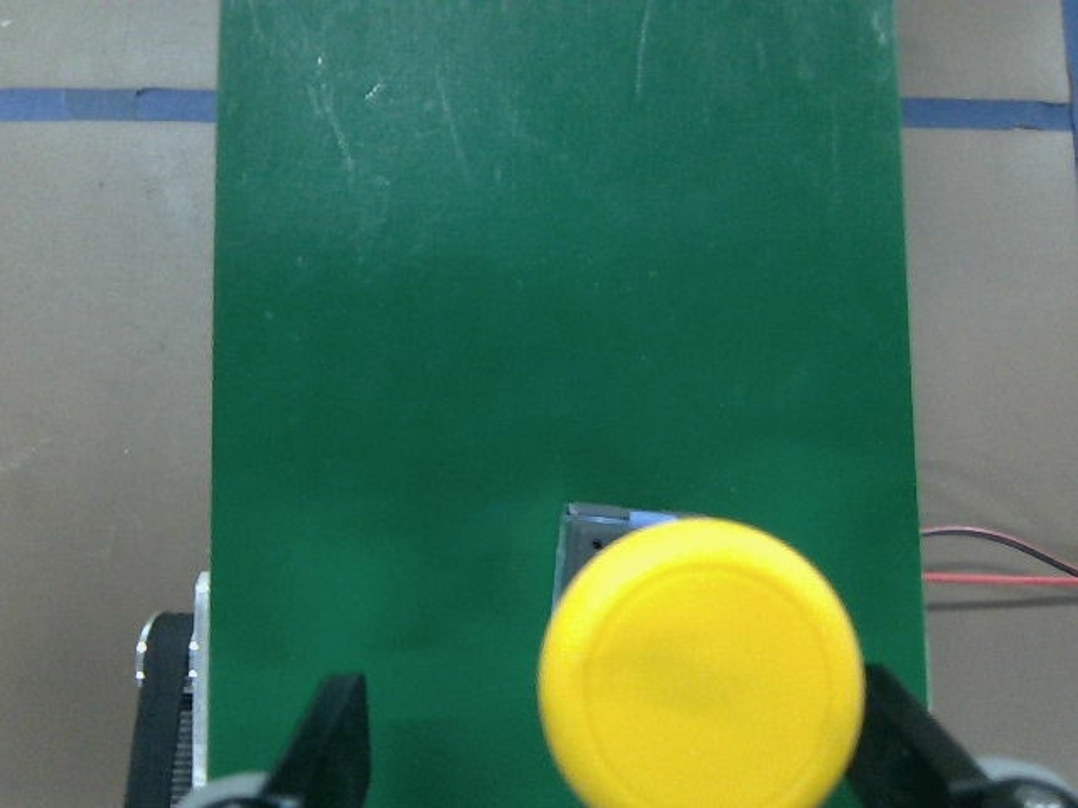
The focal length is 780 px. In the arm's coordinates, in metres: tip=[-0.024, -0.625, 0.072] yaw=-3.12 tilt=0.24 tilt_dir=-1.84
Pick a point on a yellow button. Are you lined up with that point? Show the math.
Yellow button: pixel (701, 674)
Going straight down, the gripper lands at: (601, 687)
Gap right in the picture ≈ 0.011 m
Gap up in the picture ≈ 0.010 m
Picture right, in the arm's axes = (cos(yaw), sin(yaw)) = (cos(-3.12), sin(-3.12)) = (-1.000, -0.022)
Picture up, in the arm's axes = (-sin(yaw), cos(yaw)) = (0.022, -1.000)
Move = gap right × picture right + gap up × picture up = 0.011 × (-1.000, -0.022) + 0.010 × (0.022, -1.000) = (-0.011, -0.010) m
Goal = tip + move = (-0.024, -0.625) + (-0.011, -0.010) = (-0.035, -0.635) m
Distance to move = √((-0.011)² + (-0.010)²) = 0.015 m
Lined up (within 0.02 m)? 0.015 < 0.02, so yes
